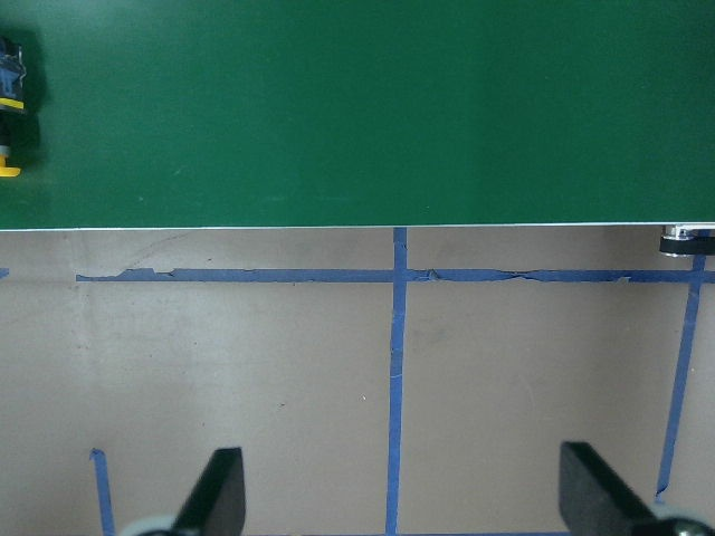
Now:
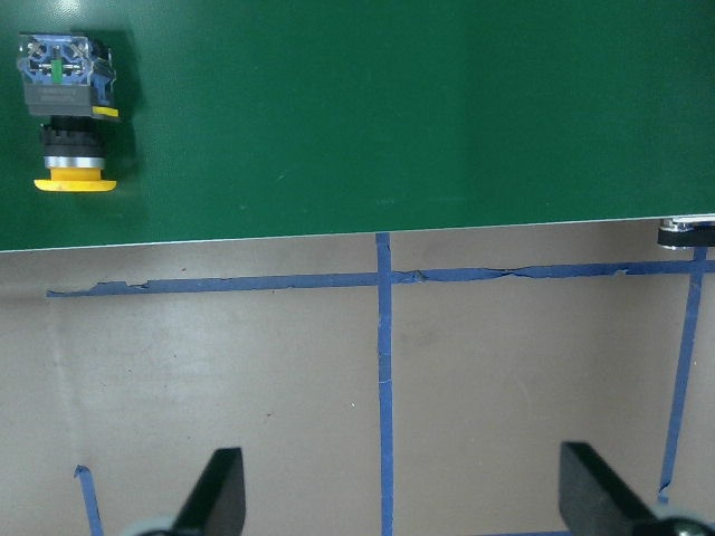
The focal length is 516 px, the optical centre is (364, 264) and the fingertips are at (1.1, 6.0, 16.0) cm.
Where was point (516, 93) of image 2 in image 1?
[527, 97]
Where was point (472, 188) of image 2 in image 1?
[483, 186]
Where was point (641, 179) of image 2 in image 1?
[644, 185]
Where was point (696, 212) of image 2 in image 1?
[695, 220]
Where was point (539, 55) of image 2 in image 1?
[548, 62]
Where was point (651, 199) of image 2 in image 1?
[654, 205]
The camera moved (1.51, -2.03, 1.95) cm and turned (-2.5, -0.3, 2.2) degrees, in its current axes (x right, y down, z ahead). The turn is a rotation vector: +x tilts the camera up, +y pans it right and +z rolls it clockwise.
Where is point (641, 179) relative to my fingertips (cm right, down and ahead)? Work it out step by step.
Match in image 1: (644, 185)
Lens distortion: small
Corrected for the turn = (644, 185) rotated by (2.5, 0.3, -2.2) degrees = (646, 151)
Disparity in y = 151 − 179 = -28 px
Pixels from centre = 151 − 264 = -113 px
Depth = (focal length × move down − pixels from centre × move ahead) ÷ disparity = (516 × (-2.03) − (-113) × 1.95) ÷ (-28) = (-1047.48 − (-220.35)) ÷ (-28) = -827.13 ÷ (-28) = 29.5 cm
Right of the camera = (x − centre x) × depth ÷ focal length = (641 − 364) × 29.5 ÷ 516 = 15.8 cm
Down from the camera = (y − centre y) × depth ÷ focal length = (179 − 264) × 29.5 ÷ 516 = -4.9 cm
Offset = (right, down, depth) − fingertips = (15.8, -4.9, 29.5) − (1.1, 6.0, 16.0) = (14.7, -10.9, 13.5) cm
If I closed now, would that point be between the fingertips? no
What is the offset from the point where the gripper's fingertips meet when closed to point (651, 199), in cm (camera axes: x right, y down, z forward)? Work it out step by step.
Match in image 1: (654, 205)
Lens distortion: small
Corrected for the turn = (654, 205) rotated by (2.5, 0.3, -2.2) degrees = (657, 171)
Disparity in y = 171 − 199 = -28 px
Pixels from centre = 171 − 264 = -93 px
Depth = (focal length × move down − pixels from centre × move ahead) ÷ disparity = (516 × (-2.03) − (-93) × 1.95) ÷ (-28) = (-1047.48 − (-181.35)) ÷ (-28) = -866.13 ÷ (-28) = 30.9 cm
Right of the camera = (x − centre x) × depth ÷ focal length = (651 − 364) × 30.9 ÷ 516 = 17.2 cm
Down from the camera = (y − centre y) × depth ÷ focal length = (199 − 264) × 30.9 ÷ 516 = -3.9 cm
Offset = (right, down, depth) − fingertips = (17.2, -3.9, 30.9) − (1.1, 6.0, 16.0) = (16.1, -9.9, 14.9) cm
If I closed now, would that point be between the fingertips? no
